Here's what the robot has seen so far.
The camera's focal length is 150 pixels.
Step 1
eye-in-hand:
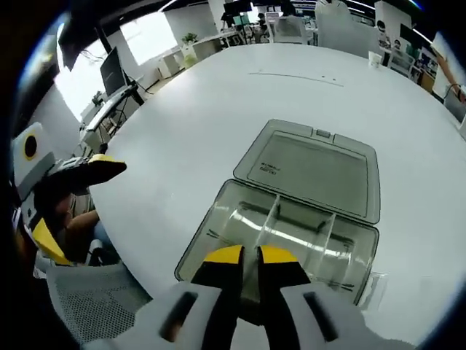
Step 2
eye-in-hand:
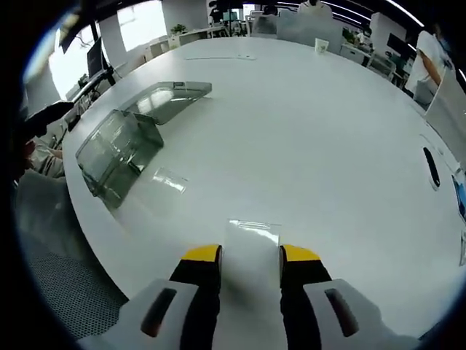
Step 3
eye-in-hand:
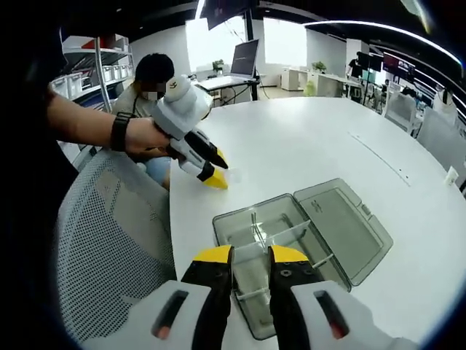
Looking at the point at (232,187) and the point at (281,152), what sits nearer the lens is the point at (232,187).
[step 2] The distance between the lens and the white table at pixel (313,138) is 18 centimeters.
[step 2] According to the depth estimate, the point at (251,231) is 13 centimeters from the camera.
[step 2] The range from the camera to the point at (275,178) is 16 centimeters.
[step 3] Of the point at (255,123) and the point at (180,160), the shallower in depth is the point at (180,160).
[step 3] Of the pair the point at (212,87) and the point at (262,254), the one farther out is the point at (212,87).
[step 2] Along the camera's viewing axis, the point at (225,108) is 22 centimeters out.
